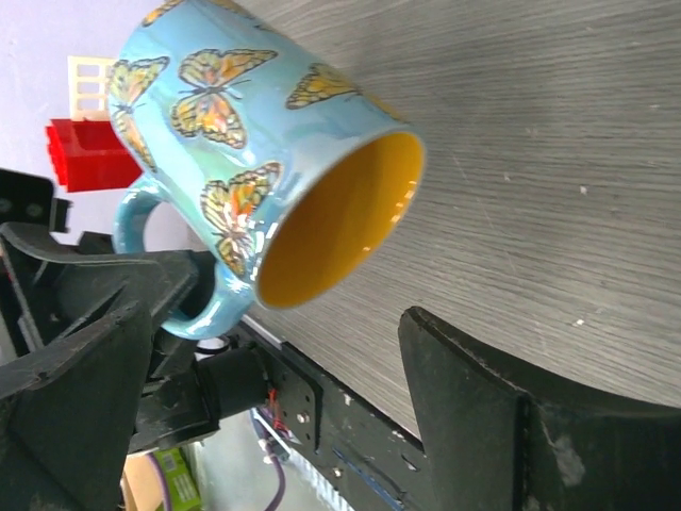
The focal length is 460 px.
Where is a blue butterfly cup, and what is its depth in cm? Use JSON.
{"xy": [278, 154], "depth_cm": 14.1}
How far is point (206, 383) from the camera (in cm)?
42.8
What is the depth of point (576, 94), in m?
0.181
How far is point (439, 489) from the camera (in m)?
0.116
